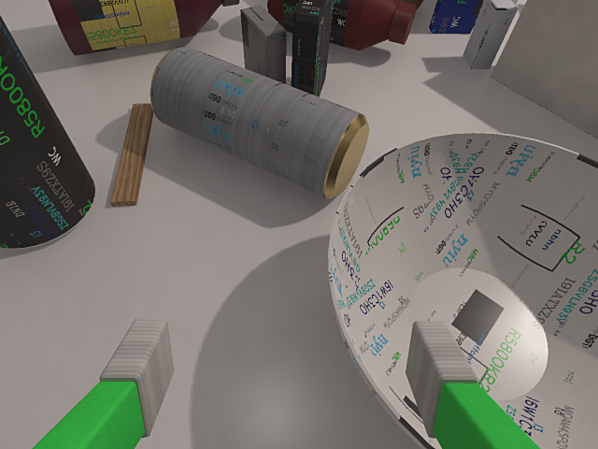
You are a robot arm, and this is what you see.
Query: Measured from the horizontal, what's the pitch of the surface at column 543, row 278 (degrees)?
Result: 38°
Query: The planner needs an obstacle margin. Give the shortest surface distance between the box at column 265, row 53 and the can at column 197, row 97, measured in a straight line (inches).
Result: 0.4 in
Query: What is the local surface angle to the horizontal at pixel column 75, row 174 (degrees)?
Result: 90°
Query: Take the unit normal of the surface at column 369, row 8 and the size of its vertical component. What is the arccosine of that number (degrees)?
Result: 60°
